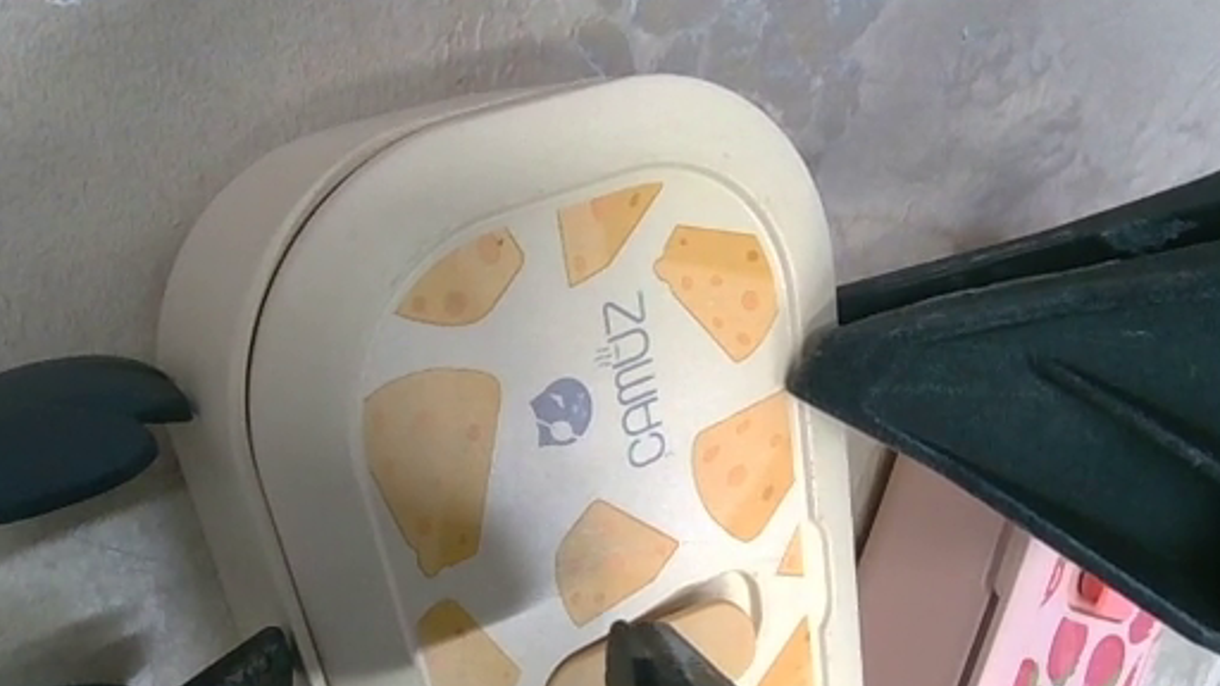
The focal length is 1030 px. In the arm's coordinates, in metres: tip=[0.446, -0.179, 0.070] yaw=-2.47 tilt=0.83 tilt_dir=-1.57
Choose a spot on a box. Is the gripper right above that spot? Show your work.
Box: pixel (496, 298)
Going straight down, the gripper lands at: (454, 628)
Gap right in the image ~ 0.005 m
Gap up in the image ~ 0.047 m
Image right, in the arm's axes = (cos(yaw), sin(yaw)) = (cos(-2.47), sin(-2.47)) = (-0.783, -0.622)
Image up, in the arm's axes = (-sin(yaw), cos(yaw)) = (0.622, -0.783)
Move = gap right * image right + gap up * image up = 0.005 * (-0.783, -0.622) + 0.047 * (0.622, -0.783) = (0.025, -0.040) m
New position = tip + move = (0.446, -0.179) + (0.025, -0.040) = (0.471, -0.219) m
Length of the move = sqrt(0.025**2 + (-0.040)**2) = 0.047 m
Lined up (within 0.02 m)? 0.047 >= 0.02, so no
